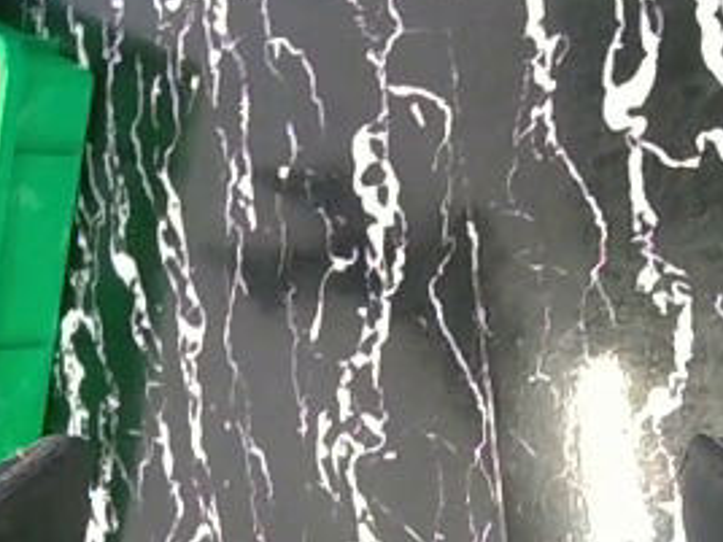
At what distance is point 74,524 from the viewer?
0.142 meters

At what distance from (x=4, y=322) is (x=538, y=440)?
38.0cm

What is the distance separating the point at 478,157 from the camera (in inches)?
15.78

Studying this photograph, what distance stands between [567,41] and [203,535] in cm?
32.5

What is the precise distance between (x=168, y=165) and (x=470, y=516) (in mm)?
266

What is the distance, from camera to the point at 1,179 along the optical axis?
23.62 inches

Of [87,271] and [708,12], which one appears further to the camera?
[87,271]

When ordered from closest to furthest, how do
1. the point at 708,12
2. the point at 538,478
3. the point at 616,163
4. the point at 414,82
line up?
the point at 708,12, the point at 616,163, the point at 538,478, the point at 414,82

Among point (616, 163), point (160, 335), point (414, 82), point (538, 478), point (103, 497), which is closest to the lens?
point (616, 163)

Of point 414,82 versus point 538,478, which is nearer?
point 538,478

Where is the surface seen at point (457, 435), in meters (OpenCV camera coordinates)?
(0.038, 0.065, 0.411)

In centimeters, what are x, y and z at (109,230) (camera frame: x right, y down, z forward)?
(-14.7, -2.3, 62.2)

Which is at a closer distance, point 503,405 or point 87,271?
point 503,405

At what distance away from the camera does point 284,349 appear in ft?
1.624

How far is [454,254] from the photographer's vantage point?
410 mm

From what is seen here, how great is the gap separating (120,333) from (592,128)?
34.5 centimetres

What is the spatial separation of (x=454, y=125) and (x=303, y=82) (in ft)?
0.323

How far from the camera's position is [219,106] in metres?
0.533

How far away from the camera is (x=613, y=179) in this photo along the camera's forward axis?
1.161 ft

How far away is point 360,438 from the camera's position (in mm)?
455

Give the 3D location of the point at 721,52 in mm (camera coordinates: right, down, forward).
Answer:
(110, -67, 323)

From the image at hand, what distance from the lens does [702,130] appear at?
12.91 inches

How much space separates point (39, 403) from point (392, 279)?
0.339 metres
